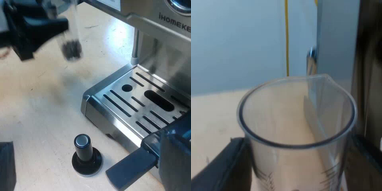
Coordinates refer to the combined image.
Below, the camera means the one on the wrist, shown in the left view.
> With the gripper opened to 0.94 in, will the black knob at (86, 155) fit between the fingers?
No.
> Not the pixel distance, the real one: how far is the steam wand at (135, 43) from the black knob at (86, 155)?
About 7.8 in.
